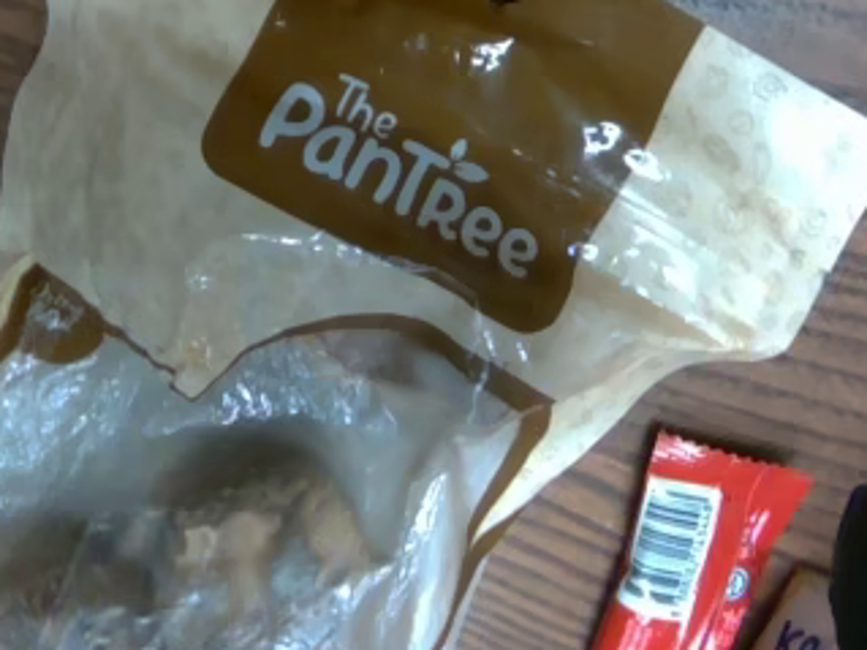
Moving the packet at x=724, y=499 the greatest distance sideways to touch a side border, which border, right or left, would it touch?
Answer:
left
Which way should the packet at x=724, y=499 slide to reach the farther side edge of the photo, right or left?
Answer:
left
After a left-right mirror of this image, would the printed barcode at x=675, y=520 sit in the right or left half?
Answer:
left
